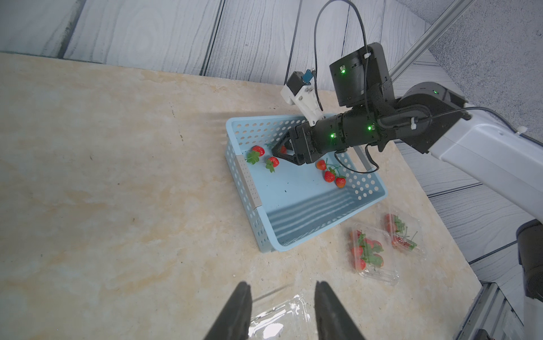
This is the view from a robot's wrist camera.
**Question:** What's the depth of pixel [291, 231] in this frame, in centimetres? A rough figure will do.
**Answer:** That's 35 centimetres.

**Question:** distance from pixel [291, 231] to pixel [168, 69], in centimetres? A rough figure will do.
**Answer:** Approximately 40 centimetres.

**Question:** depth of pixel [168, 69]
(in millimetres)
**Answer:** 396 millimetres, roughly.

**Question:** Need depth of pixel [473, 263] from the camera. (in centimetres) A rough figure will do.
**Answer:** About 58 centimetres.

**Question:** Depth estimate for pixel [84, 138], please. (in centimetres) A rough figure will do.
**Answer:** Depth: 28 centimetres.

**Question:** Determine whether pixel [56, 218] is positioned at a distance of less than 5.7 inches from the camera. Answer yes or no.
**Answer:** no

